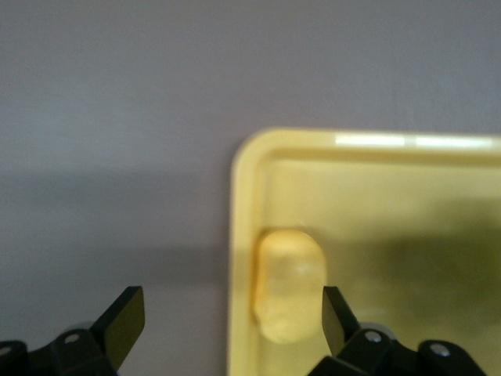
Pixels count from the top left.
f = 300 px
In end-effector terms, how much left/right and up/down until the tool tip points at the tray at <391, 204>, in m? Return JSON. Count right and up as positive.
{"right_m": 0.136, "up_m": 0.041}
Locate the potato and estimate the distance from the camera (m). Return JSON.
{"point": [287, 294], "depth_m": 0.260}
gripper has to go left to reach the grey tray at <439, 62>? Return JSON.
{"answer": null}
